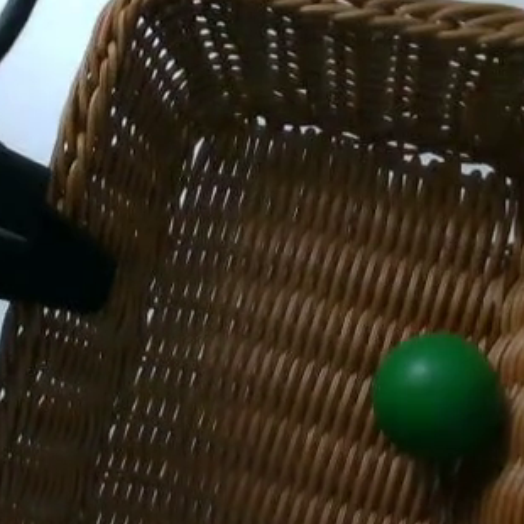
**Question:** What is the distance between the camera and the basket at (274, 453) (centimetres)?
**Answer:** 42.4 centimetres

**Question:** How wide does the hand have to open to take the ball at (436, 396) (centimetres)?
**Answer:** 4.6 centimetres

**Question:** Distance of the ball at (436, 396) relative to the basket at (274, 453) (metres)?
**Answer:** 0.078 metres

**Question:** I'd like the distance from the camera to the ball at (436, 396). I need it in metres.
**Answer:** 0.369 metres

